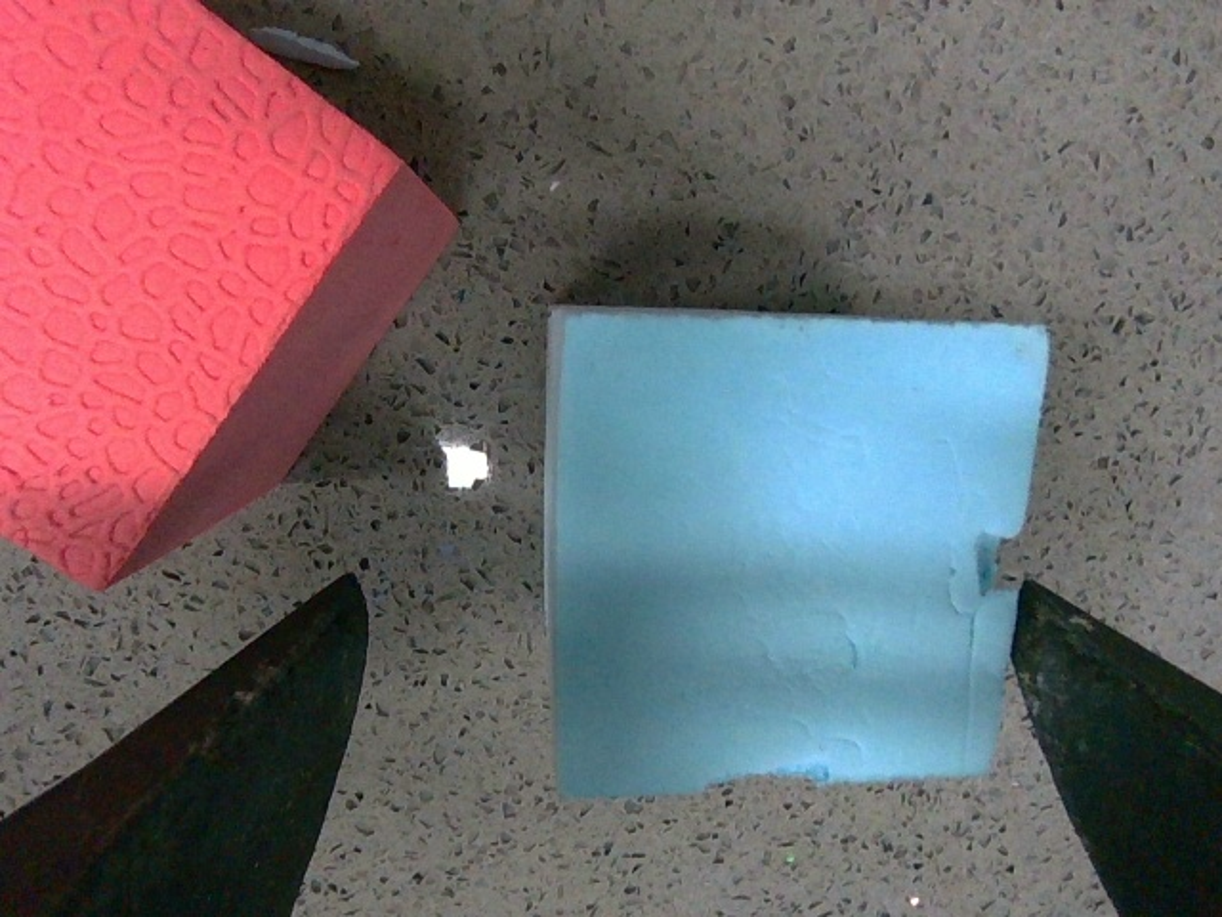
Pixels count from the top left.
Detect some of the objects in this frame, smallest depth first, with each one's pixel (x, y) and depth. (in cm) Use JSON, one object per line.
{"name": "red foam block", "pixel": [199, 253], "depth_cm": 7.8}
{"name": "blue foam block", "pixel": [772, 541], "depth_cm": 9.1}

